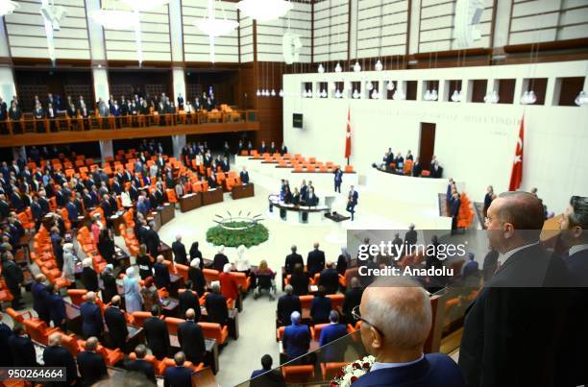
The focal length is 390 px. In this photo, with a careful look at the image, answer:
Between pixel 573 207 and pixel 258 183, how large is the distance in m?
17.6

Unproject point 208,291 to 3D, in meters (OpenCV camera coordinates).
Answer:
(-1.74, 2.01, 7.90)

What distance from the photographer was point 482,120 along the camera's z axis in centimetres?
1438

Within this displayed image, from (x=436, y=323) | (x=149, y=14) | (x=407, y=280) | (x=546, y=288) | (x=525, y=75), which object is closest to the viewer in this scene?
(x=407, y=280)

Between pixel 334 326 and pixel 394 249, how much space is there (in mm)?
3610

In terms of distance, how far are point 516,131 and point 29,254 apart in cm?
1523

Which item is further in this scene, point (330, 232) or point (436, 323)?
point (330, 232)

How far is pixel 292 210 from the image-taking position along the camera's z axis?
47.0 ft

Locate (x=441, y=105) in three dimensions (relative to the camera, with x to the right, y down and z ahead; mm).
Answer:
(6102, -3657, 15961)

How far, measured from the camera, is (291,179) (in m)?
18.5

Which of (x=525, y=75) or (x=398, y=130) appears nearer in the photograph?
(x=525, y=75)

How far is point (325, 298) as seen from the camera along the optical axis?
6.66m

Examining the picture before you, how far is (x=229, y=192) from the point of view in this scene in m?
18.0

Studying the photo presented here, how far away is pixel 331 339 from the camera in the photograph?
213 inches

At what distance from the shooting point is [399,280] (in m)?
1.49

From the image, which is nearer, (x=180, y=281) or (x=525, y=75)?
(x=180, y=281)

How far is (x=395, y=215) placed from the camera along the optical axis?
47.7 ft

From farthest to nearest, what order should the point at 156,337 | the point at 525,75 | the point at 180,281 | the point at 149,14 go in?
the point at 149,14, the point at 525,75, the point at 180,281, the point at 156,337

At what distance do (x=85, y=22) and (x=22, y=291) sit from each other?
1711cm

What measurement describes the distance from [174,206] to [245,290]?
24.2 feet

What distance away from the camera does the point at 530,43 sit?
548 inches

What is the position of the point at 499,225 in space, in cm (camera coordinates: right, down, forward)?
(108, 17, 203)

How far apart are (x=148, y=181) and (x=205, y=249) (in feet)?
18.5
